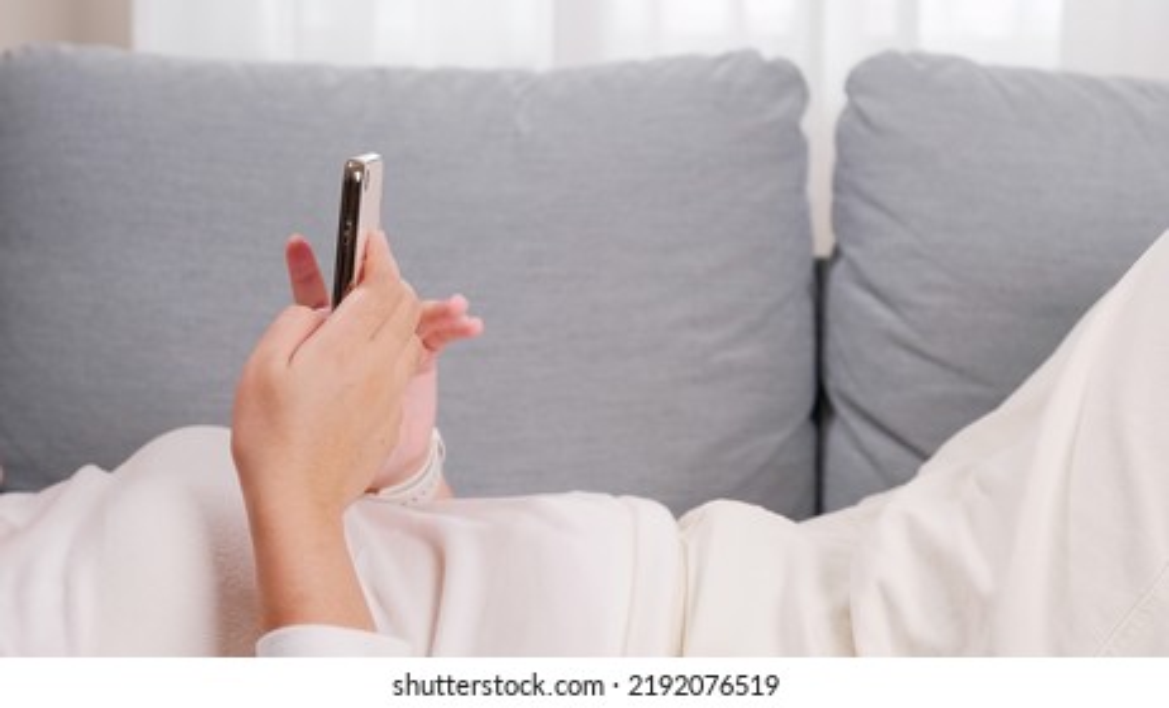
Prompt: distance camera the smartphone located at (358, 218)
Response: 4.5 feet

